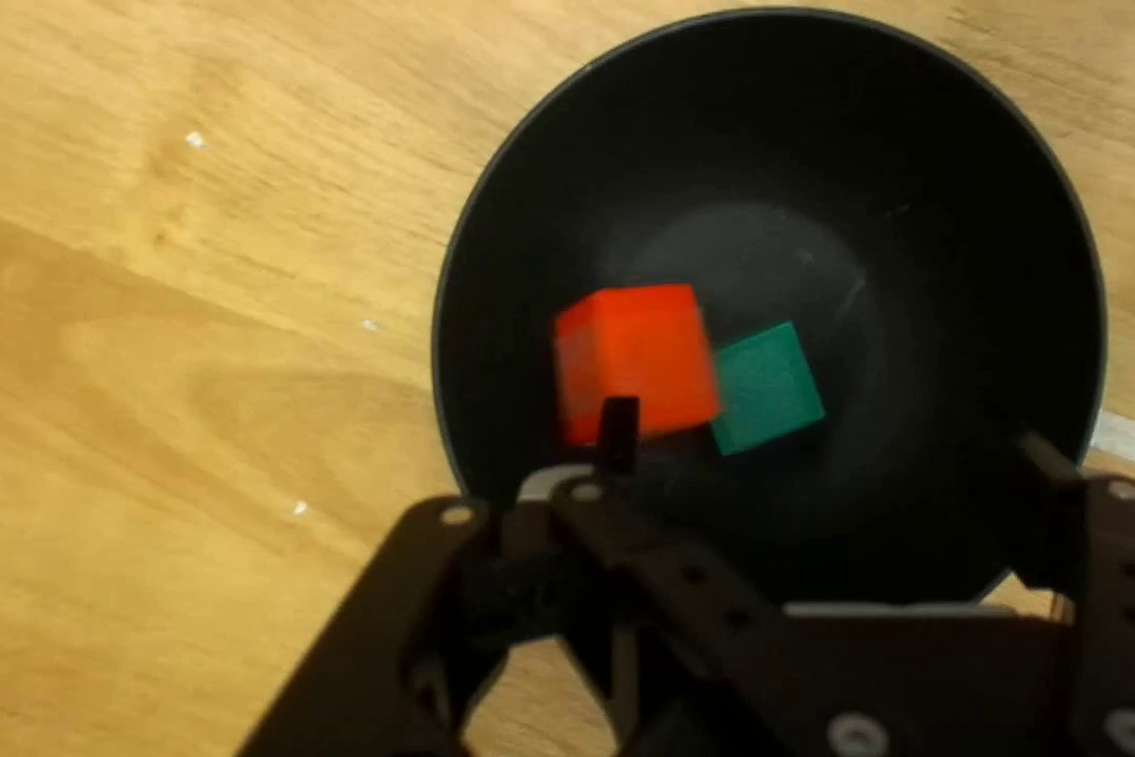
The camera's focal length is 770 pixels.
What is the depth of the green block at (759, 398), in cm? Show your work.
True size ≈ 3.3 cm
Edge pixels: (738, 340), (775, 438)
Size in the image = √((775 − 738)² + (438 − 340)²) = 105 px
Depth = focal length × true size / size in the image = 770 × 3.3 / 105 = 24.2 cm
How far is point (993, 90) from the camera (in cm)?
18.9
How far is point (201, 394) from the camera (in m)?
0.27
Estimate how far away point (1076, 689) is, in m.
0.07
